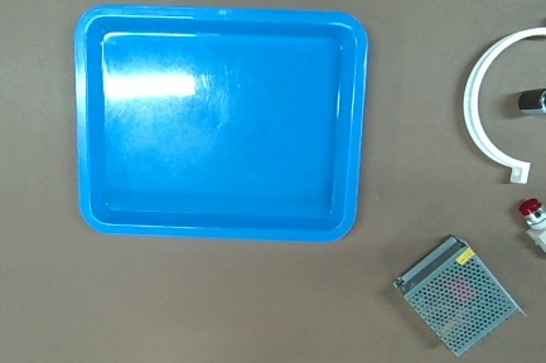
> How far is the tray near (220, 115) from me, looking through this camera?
Depth: 59 centimeters.
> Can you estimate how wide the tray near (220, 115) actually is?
Close to 33 centimeters.
